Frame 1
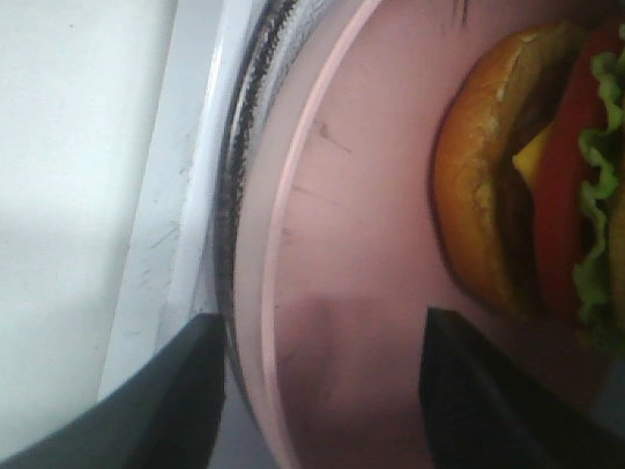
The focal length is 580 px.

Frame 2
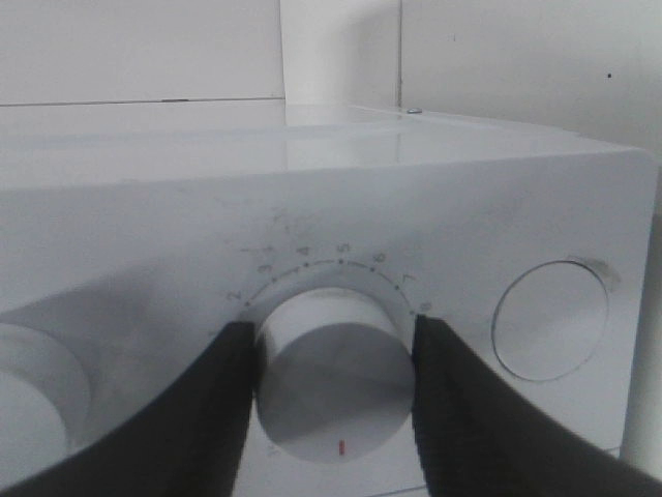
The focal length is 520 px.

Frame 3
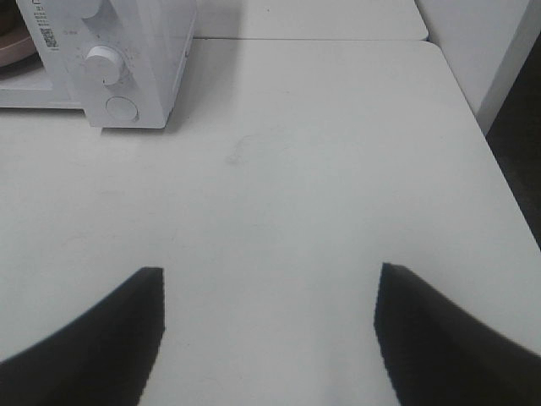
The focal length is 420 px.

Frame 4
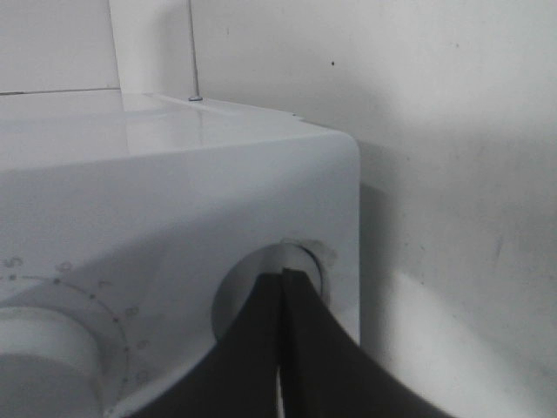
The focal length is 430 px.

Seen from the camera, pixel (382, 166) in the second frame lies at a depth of 12.5 cm.
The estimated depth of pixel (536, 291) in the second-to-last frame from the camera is 40.1 cm.
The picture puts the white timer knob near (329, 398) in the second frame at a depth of 11.5 cm.
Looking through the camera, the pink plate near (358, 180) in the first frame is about 18.0 cm away.
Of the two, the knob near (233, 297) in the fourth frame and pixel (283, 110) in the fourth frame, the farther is pixel (283, 110) in the fourth frame.
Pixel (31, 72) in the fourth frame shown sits 79.3 cm from the camera.
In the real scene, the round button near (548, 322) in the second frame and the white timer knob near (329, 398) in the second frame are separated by 6.8 cm, point to point.
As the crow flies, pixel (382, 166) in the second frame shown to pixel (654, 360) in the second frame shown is 11.7 cm.
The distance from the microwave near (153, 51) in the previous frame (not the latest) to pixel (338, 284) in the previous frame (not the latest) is 31.6 cm.
